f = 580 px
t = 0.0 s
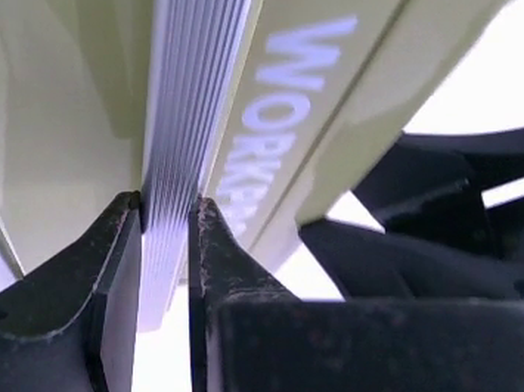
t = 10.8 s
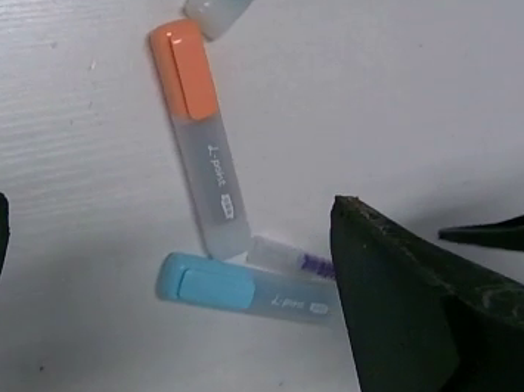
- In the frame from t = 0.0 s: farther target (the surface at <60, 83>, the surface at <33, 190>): surface at <33, 190>
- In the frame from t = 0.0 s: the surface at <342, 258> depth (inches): 9
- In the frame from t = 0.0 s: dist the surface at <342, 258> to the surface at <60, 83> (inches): 6
